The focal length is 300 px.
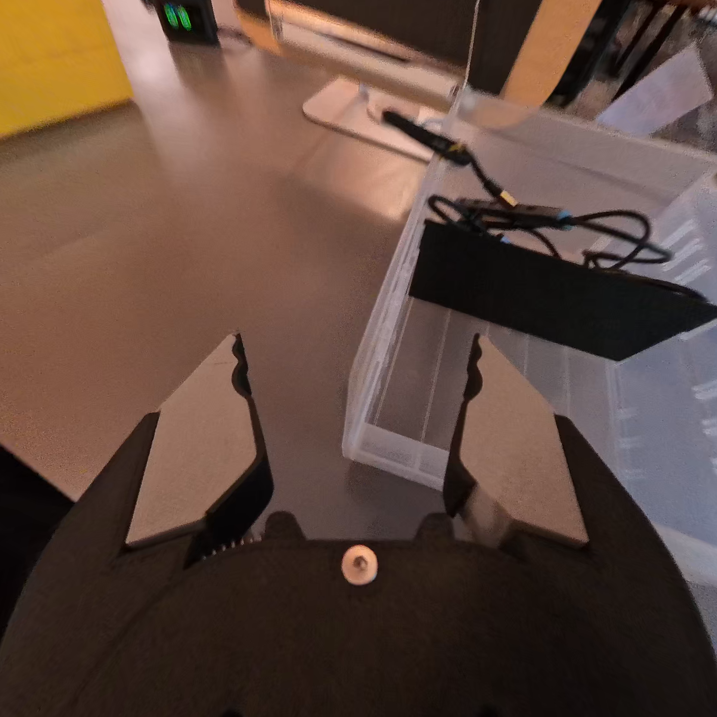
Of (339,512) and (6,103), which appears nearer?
(339,512)

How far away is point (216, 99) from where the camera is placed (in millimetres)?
399

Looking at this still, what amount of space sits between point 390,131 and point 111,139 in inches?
12.96

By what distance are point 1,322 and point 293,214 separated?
24.5cm

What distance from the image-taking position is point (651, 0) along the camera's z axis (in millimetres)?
1467

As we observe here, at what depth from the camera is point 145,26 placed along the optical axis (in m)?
0.484

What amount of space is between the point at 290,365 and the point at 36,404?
0.533 ft

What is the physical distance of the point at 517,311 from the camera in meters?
0.240

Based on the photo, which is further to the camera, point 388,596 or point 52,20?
point 52,20

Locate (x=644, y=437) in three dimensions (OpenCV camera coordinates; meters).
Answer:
(0.198, 0.054, 0.208)

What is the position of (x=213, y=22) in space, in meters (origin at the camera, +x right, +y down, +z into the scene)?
(-0.222, -0.514, 0.461)

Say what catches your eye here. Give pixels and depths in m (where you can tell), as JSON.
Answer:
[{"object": "clear bin", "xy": [388, 349]}, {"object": "slim dark bar", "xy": [516, 211], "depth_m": 0.228}]

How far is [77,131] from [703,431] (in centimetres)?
61.6

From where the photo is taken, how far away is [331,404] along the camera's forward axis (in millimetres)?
214

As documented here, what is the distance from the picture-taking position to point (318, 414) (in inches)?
8.29

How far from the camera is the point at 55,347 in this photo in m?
0.214

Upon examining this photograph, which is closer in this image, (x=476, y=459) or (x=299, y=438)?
(x=476, y=459)

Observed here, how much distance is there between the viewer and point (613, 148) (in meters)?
0.243
